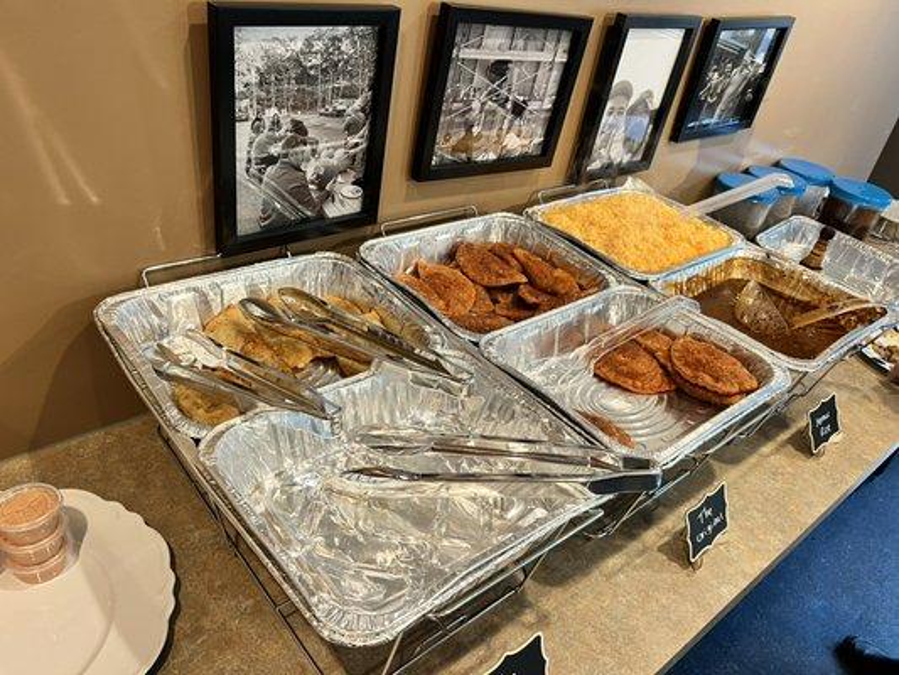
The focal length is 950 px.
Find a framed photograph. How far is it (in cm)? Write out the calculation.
Location: (633, 93)
Edge pixels: (592, 179), (665, 16)
Size in the image = √((665 - 592)² + (179 - 16)²) = 179 px
True size ≈ 25.1 cm
Depth = focal length · true size / size in the image = 950 · 25.1 / 179 = 133.2 cm
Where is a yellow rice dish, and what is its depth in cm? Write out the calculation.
Location: (638, 232)
Edge pixels: (543, 215), (729, 243)
Size in the image = √((729 - 543)² + (243 - 215)²) = 188 px
True size ≈ 25.8 cm
Depth = focal length · true size / size in the image = 950 · 25.8 / 188 = 130.4 cm
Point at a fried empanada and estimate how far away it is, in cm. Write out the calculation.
Location: (710, 368)
Edge pixels: (672, 348), (756, 388)
Size in the image = √((756 - 672)² + (388 - 348)²) = 93 px
True size ≈ 10.9 cm
Depth = focal length · true size / size in the image = 950 · 10.9 / 93 = 111.3 cm
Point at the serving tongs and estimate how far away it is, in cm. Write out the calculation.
Location: (508, 448)
Edge pixels: (353, 437), (660, 475)
Size in the image = √((660 - 353)² + (475 - 437)²) = 309 px
True size ≈ 29.0 cm
Depth = focal length · true size / size in the image = 950 · 29.0 / 309 = 89.2 cm
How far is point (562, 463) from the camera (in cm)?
87.9
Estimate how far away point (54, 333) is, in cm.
92.2
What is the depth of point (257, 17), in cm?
87.7
